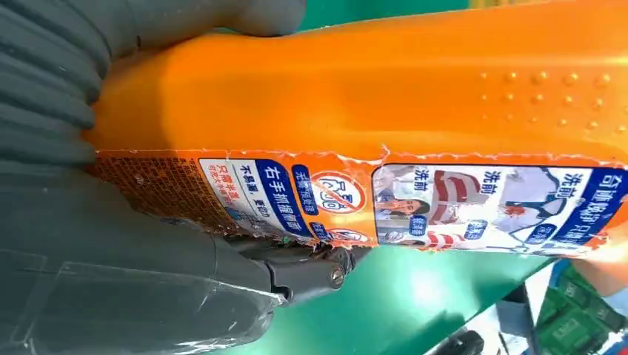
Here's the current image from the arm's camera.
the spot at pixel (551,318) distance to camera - 1.88 m.
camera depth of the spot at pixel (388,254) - 0.43 m.
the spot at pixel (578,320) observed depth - 1.81 m.
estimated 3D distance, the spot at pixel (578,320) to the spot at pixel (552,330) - 0.15 m.
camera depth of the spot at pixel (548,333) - 1.85 m.
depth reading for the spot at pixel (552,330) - 1.84 m.
